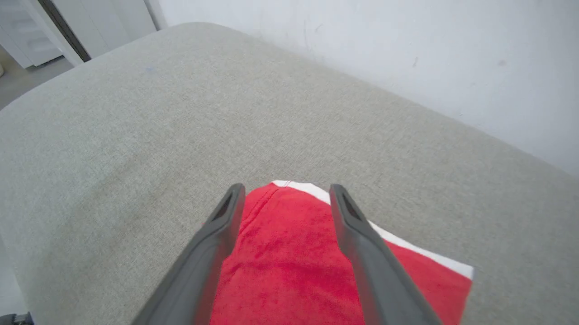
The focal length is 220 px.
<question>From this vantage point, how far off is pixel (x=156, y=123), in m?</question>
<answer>Close to 0.324 metres.</answer>
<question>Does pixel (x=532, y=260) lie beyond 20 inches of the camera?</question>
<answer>no</answer>
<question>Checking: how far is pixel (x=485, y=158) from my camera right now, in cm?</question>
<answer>Maybe 26.0 centimetres.</answer>
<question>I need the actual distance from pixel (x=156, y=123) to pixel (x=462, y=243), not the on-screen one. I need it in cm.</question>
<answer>I'd say 39.3 centimetres.</answer>
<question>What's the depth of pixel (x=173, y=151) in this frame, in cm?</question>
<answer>Maybe 28.5 centimetres.</answer>
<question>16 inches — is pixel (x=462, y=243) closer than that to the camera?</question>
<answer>yes</answer>
